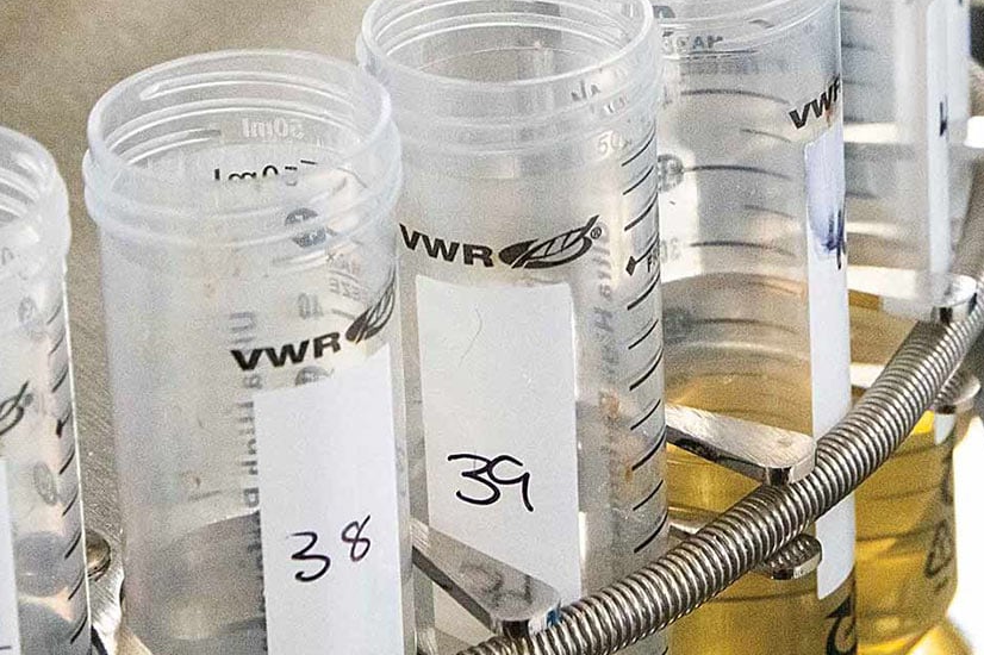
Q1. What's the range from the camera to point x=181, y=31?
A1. I'd say 46.6 centimeters.

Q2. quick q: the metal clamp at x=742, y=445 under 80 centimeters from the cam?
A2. yes

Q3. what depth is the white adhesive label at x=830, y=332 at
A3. I'd say 37.3 centimeters.

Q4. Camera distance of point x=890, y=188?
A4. I'd say 40.1 centimeters.

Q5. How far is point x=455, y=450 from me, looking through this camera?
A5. It's about 34.5 centimeters away.

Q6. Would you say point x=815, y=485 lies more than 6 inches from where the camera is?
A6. yes

